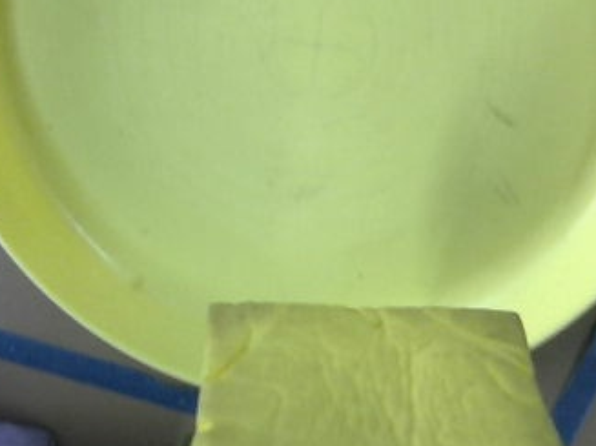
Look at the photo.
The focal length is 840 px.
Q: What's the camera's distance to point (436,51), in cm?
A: about 20.9 centimetres
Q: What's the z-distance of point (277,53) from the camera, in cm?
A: about 21.1 centimetres
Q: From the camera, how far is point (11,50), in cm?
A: about 21.3 centimetres
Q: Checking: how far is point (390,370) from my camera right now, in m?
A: about 0.145 metres
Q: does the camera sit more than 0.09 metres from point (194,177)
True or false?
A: true
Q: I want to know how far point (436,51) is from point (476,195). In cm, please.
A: about 4.0 centimetres
